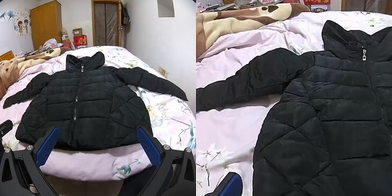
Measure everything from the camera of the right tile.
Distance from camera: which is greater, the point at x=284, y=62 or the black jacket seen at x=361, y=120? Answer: the point at x=284, y=62
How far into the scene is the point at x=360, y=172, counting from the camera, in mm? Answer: roughly 258 millimetres
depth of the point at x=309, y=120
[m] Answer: roughly 0.360 metres
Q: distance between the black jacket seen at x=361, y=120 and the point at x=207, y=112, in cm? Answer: roughly 40.8 centimetres
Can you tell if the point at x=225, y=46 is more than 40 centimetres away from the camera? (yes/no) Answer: yes
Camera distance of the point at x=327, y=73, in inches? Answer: roughly 20.2 inches
